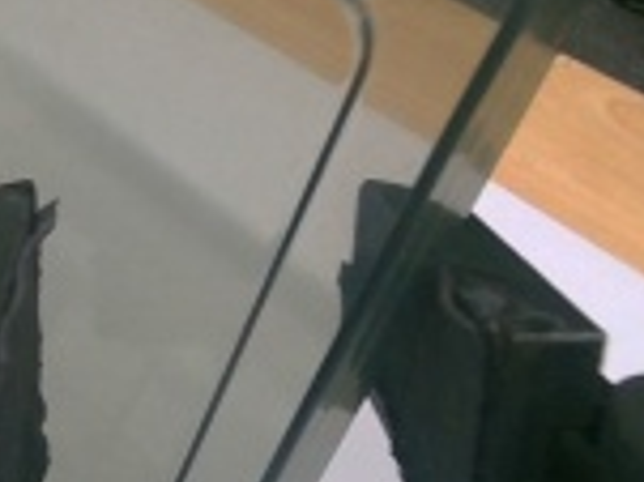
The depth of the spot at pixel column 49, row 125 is 0.13 m.
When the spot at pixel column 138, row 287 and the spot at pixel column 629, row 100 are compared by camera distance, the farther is the spot at pixel column 629, row 100.
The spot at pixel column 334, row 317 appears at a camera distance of 0.10 m.
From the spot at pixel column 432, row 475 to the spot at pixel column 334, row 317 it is 0.02 m.
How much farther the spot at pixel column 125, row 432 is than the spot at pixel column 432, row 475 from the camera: 0.03 m.
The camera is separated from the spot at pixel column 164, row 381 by 0.12 m.
